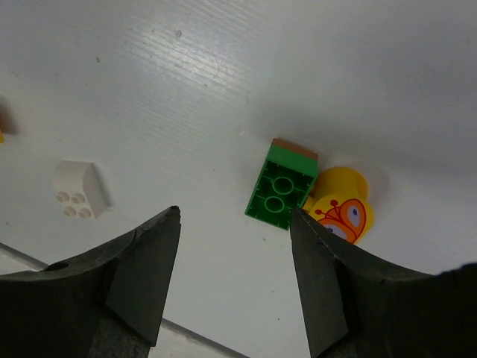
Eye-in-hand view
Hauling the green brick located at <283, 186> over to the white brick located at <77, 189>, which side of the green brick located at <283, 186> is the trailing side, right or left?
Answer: right
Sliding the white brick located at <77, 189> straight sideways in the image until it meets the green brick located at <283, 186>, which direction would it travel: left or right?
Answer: right
